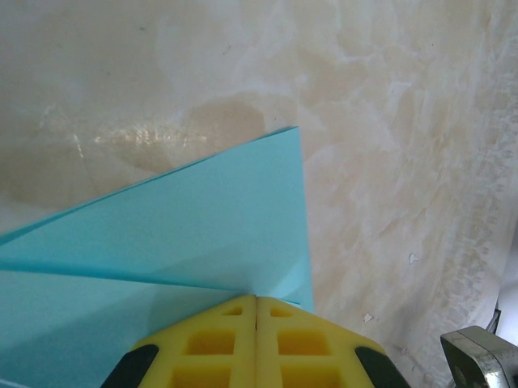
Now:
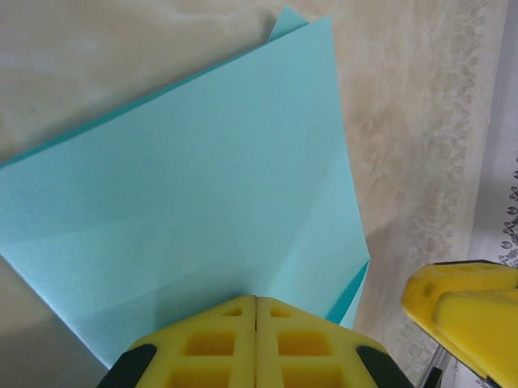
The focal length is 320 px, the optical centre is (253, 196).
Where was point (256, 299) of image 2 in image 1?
on the gripper
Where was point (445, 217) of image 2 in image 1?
[483, 232]
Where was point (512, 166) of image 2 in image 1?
out of view
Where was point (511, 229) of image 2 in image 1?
out of view
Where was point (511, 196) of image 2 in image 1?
out of view
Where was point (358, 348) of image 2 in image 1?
on the gripper
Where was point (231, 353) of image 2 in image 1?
on the gripper
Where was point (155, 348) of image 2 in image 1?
on the gripper
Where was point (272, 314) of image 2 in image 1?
on the gripper
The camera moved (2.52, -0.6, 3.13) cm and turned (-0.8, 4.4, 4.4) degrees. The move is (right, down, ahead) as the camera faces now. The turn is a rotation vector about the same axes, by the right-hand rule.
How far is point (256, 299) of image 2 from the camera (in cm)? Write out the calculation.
Match in image 1: it moves with the camera, so can't triangulate
Estimated depth: about 8.8 cm
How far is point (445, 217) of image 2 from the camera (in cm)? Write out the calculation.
Match in image 1: (483, 232)
Lens distortion: small
Without the rotation = (483, 232) rotated by (0.8, -4.4, -4.4) degrees = (449, 210)
Parallax in y = 210 - 217 = -7 px, too small to triangulate
Estimated depth: about 32.4 cm
